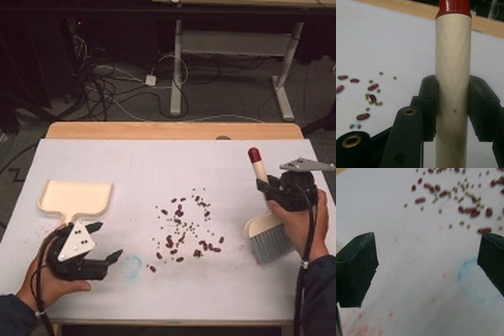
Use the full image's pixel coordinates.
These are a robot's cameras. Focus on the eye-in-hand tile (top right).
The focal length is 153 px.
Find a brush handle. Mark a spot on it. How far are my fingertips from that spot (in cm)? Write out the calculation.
Where the fingertips would meet: at (451, 92), depth ≈ 11.2 cm
Brush handle: at (453, 70), depth ≈ 8.9 cm
Forward = object depth - fingertip depth = 8.9 - 11.2 = -2.3 cm
Right of the fingertips ≈ -0.1 cm
Down from the fingertips ≈ -1.4 cm
Distance = √(forward² + right² + down²) = √((-2.3)² + (-0.1)² + (-1.4)²) = 2.7 cm
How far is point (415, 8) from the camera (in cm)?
42.3
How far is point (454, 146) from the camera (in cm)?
9.5
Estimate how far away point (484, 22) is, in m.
0.382
